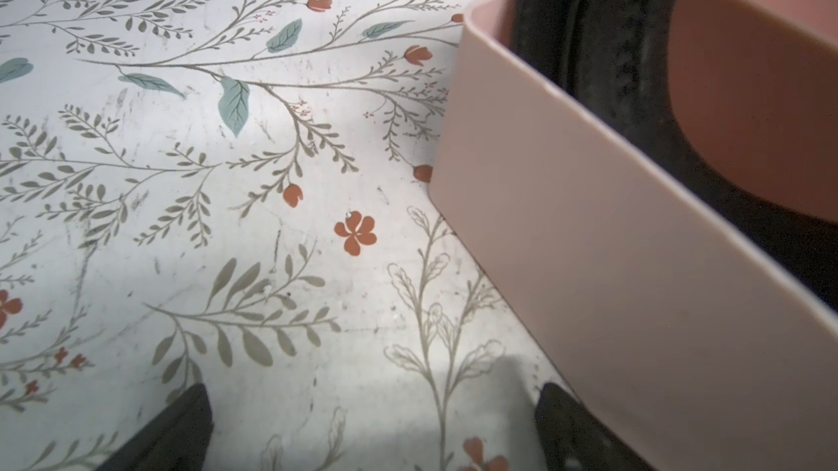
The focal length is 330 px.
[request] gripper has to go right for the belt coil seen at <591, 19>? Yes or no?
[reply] yes
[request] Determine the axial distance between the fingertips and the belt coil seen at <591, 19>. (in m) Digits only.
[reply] 0.023
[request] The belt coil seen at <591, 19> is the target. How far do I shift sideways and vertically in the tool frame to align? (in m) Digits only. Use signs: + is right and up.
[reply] 0.049, 0.091
